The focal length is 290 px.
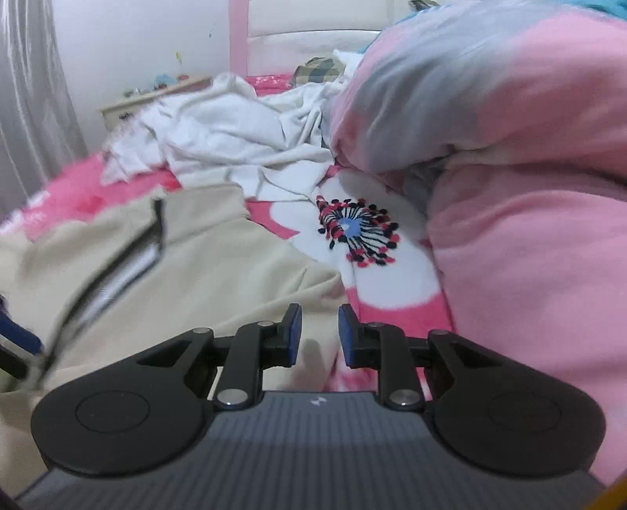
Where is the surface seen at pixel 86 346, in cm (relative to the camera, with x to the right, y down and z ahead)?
(-21.0, 8.6, 19.2)

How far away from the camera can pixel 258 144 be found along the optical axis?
1.379ft

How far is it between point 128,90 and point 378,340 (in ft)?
5.82

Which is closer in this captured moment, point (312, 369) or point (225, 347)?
point (225, 347)

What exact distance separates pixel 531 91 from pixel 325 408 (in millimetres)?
148

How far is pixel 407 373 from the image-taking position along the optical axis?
0.220 ft

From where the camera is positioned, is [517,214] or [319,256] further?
[319,256]

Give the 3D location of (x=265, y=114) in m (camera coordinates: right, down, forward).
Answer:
(-0.090, -0.231, 0.453)

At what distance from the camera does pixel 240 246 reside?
0.28 meters

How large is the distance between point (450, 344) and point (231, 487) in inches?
2.89

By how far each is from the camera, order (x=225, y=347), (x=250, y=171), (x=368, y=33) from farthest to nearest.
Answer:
1. (x=368, y=33)
2. (x=250, y=171)
3. (x=225, y=347)

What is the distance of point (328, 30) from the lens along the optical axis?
94.8cm

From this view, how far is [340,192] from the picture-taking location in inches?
14.89

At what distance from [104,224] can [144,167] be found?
0.20 m

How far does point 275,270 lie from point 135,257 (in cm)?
16.0

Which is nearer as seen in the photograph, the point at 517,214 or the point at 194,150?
the point at 517,214

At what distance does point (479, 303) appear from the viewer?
5.99 inches

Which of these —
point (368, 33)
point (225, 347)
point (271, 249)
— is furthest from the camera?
point (368, 33)

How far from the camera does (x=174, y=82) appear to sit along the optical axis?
3.887 feet

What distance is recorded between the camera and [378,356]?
9.0cm

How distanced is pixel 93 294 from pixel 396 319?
292 millimetres

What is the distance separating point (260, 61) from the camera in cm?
106.7

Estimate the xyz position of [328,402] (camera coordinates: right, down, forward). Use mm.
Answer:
(2, 33, 58)
